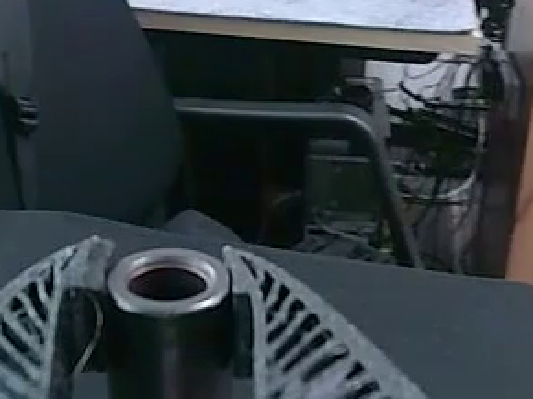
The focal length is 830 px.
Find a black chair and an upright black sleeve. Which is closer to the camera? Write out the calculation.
Black chair: at (96, 74), depth ≈ 90.7 cm
Upright black sleeve: at (164, 396), depth ≈ 11.9 cm
Depths: 11.9 < 90.7
Closer: upright black sleeve
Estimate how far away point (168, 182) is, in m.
0.982
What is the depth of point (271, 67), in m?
1.207
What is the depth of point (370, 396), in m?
0.096
